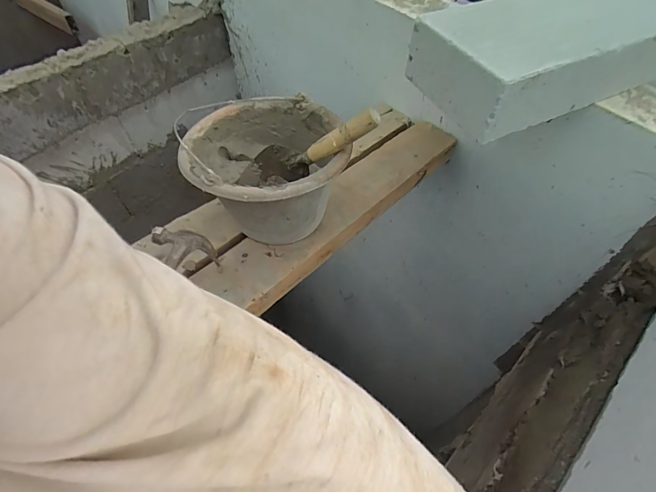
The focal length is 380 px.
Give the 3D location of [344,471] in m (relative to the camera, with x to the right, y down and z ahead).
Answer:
(0.006, 0.086, 0.144)

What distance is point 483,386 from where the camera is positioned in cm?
127.1

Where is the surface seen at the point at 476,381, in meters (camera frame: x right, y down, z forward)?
(0.519, 0.470, 1.280)

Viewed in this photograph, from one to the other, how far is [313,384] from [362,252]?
1321 millimetres

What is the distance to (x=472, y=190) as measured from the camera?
0.894 meters

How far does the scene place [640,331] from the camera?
561 mm

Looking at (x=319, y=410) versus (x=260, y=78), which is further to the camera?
(x=260, y=78)

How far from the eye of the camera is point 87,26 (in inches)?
85.14

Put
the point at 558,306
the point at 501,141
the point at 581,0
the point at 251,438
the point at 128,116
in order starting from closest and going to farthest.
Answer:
the point at 251,438, the point at 581,0, the point at 501,141, the point at 558,306, the point at 128,116

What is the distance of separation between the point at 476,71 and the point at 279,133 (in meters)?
0.331

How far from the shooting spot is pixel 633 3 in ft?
1.958

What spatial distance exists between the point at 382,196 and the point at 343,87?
0.515 metres

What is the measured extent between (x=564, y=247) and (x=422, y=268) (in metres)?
0.515

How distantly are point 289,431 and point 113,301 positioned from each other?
82 mm

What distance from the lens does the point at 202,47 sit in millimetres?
1206

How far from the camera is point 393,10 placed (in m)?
0.761

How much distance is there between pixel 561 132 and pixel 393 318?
38.17 inches

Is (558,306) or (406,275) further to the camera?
(406,275)

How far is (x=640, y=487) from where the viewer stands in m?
0.377

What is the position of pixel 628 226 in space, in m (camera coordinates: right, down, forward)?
(0.547, -0.035, 0.658)

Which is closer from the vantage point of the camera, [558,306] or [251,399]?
[251,399]

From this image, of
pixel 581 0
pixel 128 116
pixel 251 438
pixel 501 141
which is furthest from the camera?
pixel 128 116

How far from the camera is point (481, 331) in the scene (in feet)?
3.873
